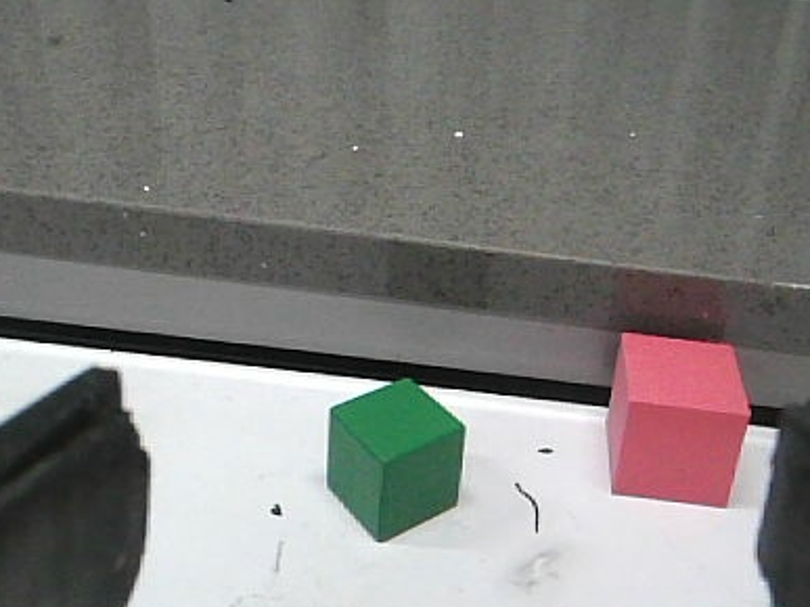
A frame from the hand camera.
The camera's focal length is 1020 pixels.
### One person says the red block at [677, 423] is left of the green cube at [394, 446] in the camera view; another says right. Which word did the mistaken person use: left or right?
left

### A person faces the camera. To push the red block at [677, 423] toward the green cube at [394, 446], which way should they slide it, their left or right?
right

